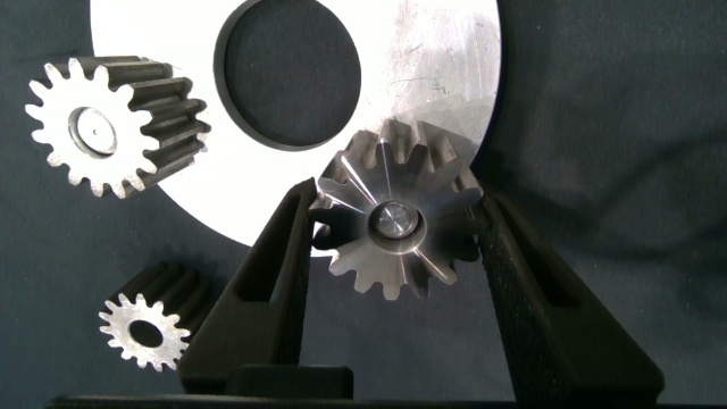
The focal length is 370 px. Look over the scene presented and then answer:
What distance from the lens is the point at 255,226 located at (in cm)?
14.3

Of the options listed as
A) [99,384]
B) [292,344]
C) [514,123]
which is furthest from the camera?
[99,384]

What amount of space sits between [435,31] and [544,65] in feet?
0.129

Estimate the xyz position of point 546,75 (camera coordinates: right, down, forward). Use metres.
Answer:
(0.061, -0.043, 0.122)

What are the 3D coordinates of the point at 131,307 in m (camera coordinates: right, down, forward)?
(-0.095, 0.042, 0.149)

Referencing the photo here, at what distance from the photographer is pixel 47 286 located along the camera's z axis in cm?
18.6

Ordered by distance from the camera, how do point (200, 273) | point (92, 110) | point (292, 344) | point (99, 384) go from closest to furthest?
point (292, 344), point (92, 110), point (200, 273), point (99, 384)

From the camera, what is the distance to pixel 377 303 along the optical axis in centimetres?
16.6

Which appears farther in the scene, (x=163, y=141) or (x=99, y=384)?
(x=99, y=384)

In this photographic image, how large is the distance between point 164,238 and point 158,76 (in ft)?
0.250

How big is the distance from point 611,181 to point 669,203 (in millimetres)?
24

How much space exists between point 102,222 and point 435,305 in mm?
154

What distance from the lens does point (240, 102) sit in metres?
0.134

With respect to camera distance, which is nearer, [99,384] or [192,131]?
[192,131]

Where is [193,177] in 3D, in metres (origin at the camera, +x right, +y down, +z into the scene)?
(-0.064, -0.010, 0.139)

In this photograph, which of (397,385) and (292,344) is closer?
(292,344)

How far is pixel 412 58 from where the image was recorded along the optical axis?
0.378 ft

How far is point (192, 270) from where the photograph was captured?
16.6 centimetres

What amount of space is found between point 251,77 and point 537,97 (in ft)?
0.326

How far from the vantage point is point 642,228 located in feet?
0.457

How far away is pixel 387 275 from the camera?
4.31 inches

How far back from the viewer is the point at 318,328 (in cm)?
17.5

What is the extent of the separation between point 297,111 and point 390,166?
0.052 m
